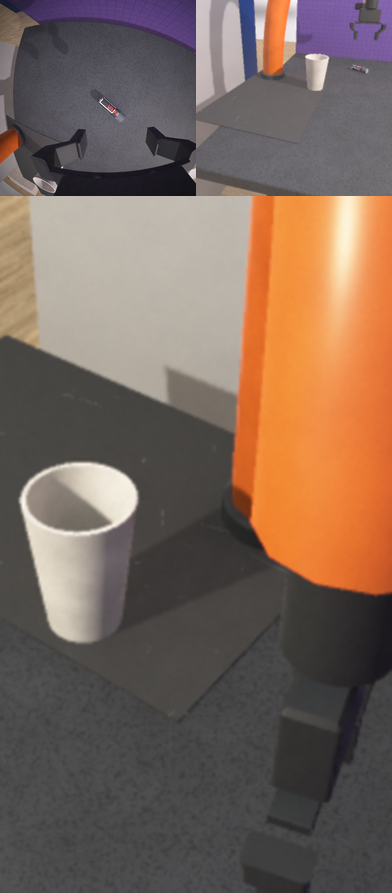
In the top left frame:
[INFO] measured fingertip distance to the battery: 4.5 in
